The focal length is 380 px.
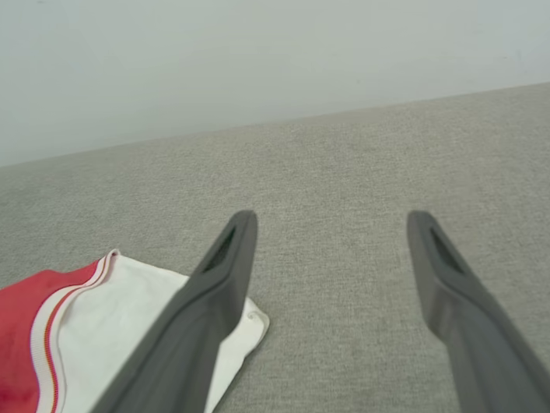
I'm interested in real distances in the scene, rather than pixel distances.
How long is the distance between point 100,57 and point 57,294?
457 mm

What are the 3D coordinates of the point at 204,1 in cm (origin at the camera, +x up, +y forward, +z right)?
(27.3, 51.6, -9.3)

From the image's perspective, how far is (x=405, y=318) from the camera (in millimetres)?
201

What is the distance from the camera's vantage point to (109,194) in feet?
1.258

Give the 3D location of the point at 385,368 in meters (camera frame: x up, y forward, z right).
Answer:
(-0.082, 0.186, 0.055)

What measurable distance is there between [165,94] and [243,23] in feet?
0.556

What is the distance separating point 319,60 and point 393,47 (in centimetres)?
10.6

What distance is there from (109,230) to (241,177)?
11.6 cm

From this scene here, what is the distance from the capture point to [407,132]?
0.346m

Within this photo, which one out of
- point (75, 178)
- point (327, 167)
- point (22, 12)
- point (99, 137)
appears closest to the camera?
point (327, 167)

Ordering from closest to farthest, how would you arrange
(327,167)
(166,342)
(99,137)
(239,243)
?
(166,342) → (239,243) → (327,167) → (99,137)

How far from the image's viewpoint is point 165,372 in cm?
6.6

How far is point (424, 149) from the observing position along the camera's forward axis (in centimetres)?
31.5

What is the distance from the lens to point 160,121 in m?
0.640

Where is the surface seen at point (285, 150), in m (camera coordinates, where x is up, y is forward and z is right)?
(0.055, 0.370, 0.011)

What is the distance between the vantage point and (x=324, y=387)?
0.189m

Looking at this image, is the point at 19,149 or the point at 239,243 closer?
the point at 239,243

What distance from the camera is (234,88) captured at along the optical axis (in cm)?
58.5

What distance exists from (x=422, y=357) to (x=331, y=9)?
0.461 m

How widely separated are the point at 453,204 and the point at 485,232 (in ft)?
0.106

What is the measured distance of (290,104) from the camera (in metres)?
0.585

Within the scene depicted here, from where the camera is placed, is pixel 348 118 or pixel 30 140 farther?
pixel 30 140

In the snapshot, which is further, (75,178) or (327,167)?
(75,178)
